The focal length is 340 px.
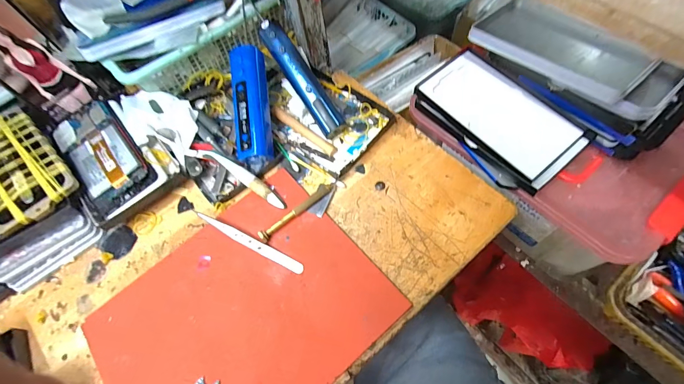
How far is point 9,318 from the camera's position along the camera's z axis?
345 millimetres

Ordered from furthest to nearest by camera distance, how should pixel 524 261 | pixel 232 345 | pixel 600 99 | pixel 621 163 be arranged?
pixel 524 261 > pixel 621 163 > pixel 600 99 > pixel 232 345

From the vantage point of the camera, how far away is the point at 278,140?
401 millimetres

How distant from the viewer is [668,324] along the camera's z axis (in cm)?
37.9

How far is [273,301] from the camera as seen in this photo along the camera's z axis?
32.3 cm

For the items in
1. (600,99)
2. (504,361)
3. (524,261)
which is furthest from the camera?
(504,361)

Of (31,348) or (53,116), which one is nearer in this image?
(31,348)

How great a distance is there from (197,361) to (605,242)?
41.9cm

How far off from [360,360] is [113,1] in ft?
1.514

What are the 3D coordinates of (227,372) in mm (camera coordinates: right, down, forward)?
(-101, 160, 300)

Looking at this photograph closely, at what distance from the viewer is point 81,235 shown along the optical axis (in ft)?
1.162

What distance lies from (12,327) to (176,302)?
16.1cm

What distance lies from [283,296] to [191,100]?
10.54 inches

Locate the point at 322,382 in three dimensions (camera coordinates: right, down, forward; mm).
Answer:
(-16, 162, 288)

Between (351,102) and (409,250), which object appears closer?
(409,250)

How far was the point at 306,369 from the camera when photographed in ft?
0.962

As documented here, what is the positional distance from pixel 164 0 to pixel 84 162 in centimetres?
21.4

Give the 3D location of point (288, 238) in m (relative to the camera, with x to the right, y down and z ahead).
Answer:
(-0.056, 0.048, 0.350)

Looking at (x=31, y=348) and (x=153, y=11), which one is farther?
(x=153, y=11)

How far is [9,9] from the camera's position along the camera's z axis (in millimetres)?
338

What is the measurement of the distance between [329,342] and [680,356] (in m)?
0.385

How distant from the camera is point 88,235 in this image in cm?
35.8

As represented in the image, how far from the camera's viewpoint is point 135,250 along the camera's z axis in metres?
0.364
